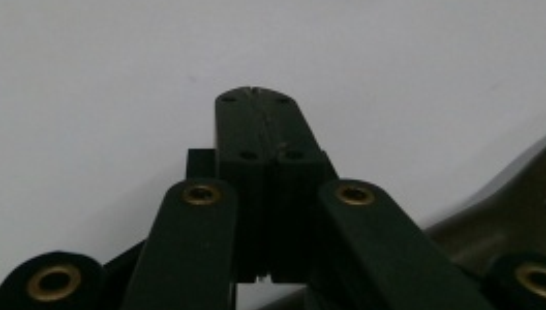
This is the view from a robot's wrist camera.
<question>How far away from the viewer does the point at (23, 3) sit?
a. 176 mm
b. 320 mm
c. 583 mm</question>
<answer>a. 176 mm</answer>
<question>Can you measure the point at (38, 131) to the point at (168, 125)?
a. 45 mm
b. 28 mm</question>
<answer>a. 45 mm</answer>
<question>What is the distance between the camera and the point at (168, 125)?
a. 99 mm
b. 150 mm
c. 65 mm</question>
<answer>b. 150 mm</answer>
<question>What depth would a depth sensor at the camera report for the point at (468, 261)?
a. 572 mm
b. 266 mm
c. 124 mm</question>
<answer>c. 124 mm</answer>
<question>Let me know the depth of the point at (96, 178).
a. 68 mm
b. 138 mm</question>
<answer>b. 138 mm</answer>
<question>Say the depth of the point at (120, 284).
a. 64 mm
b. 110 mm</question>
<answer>a. 64 mm</answer>
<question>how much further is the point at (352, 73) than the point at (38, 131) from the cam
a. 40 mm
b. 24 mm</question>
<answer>b. 24 mm</answer>
